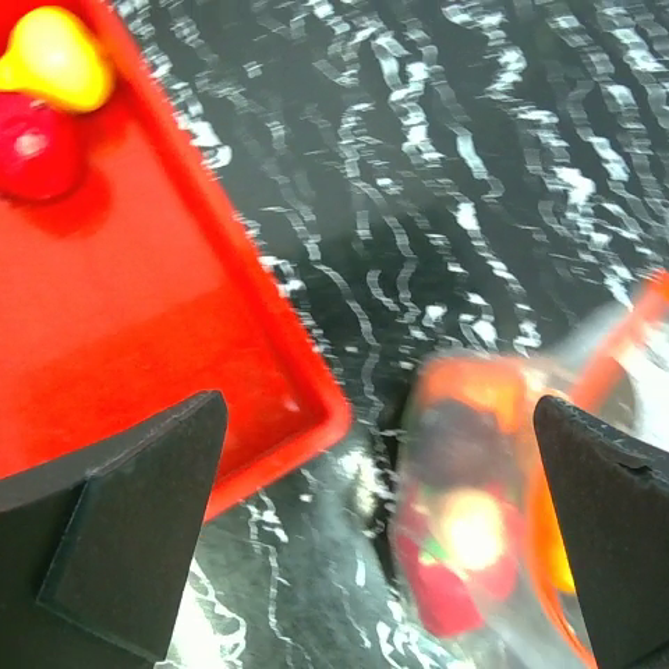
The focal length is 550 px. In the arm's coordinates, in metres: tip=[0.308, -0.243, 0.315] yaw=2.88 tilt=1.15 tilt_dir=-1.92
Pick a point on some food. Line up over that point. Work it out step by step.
Food: at (24, 145)
Spot straight below the gripper: (308, 463)
Error right in the picture ≈ -0.216 m
Error up in the picture ≈ 0.212 m
Picture right, in the arm's axes = (cos(yaw), sin(yaw)) = (cos(2.88), sin(2.88)) = (-0.966, 0.259)
Picture up, in the arm's axes = (-sin(yaw), cos(yaw)) = (-0.259, -0.966)
Move = error right × picture right + error up × picture up = -0.216 × (-0.966, 0.259) + 0.212 × (-0.259, -0.966) = (0.154, -0.261) m
Goal = tip + move = (0.308, -0.243) + (0.154, -0.261) = (0.462, -0.504) m
Length of the move = √(0.154² + (-0.261)²) = 0.303 m
Lined up before the move (within 0.02 m)? 0.303 ≥ 0.02, so no
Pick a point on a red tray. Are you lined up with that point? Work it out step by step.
Red tray: at (101, 305)
Spot straight below the gripper: (308, 463)
Error right in the picture ≈ -0.170 m
Error up in the picture ≈ 0.118 m
Picture right, in the arm's axes = (cos(yaw), sin(yaw)) = (cos(2.88), sin(2.88)) = (-0.966, 0.259)
Picture up, in the arm's axes = (-sin(yaw), cos(yaw)) = (-0.259, -0.966)
Move = error right × picture right + error up × picture up = -0.170 × (-0.966, 0.259) + 0.118 × (-0.259, -0.966) = (0.134, -0.158) m
Goal = tip + move = (0.308, -0.243) + (0.134, -0.158) = (0.442, -0.401) m
Length of the move = √(0.134² + (-0.158)²) = 0.207 m
Lined up (within 0.02 m)? 0.207 ≥ 0.02, so no
